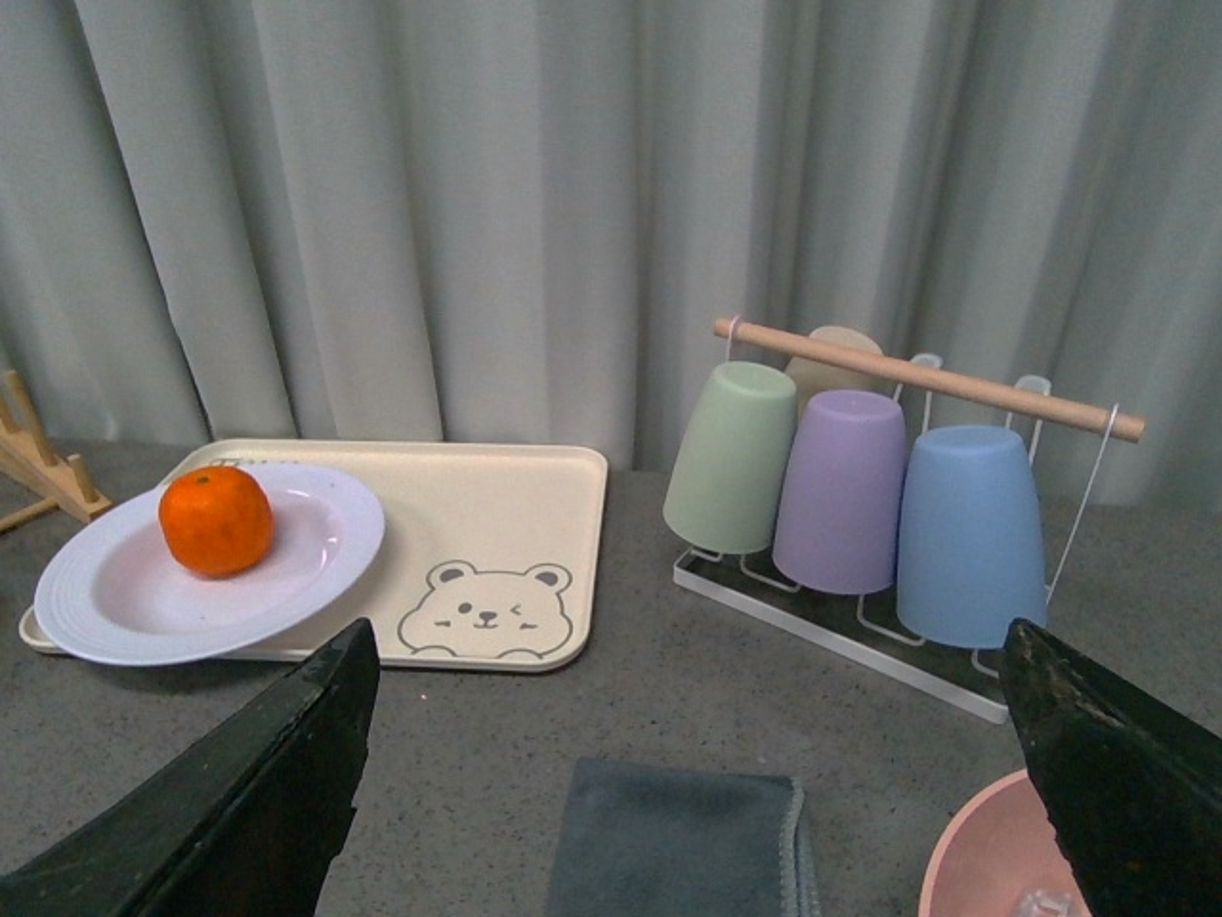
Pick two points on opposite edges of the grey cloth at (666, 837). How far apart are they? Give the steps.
Real span ≈ 11.9 cm
Edge pixels: (560, 837), (808, 837)
Span in pixels = 808 - 560 = 248 px
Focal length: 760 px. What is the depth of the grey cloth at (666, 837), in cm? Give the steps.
Distance = focal length · real span / span in pixels = 760 · 11.9 / 248 = 36.5 cm
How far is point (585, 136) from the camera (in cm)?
55.2
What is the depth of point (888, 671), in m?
0.465
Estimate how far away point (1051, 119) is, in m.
0.532
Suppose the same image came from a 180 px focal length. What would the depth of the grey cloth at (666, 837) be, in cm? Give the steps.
Distance = focal length · real span / span in pixels = 180 · 11.9 / 248 = 8.6 cm
